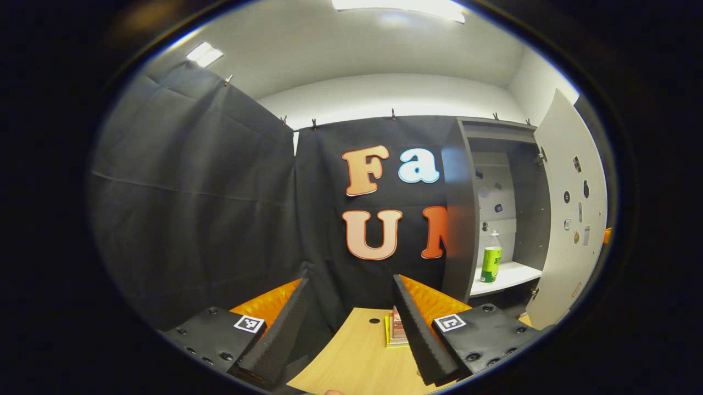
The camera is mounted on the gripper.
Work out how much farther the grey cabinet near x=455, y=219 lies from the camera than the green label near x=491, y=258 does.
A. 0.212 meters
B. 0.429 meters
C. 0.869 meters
A. 0.212 meters
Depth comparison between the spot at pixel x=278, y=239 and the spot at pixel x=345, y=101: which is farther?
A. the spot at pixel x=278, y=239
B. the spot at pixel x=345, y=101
B. the spot at pixel x=345, y=101
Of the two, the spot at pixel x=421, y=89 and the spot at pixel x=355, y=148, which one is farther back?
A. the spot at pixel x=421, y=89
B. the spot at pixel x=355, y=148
A. the spot at pixel x=421, y=89
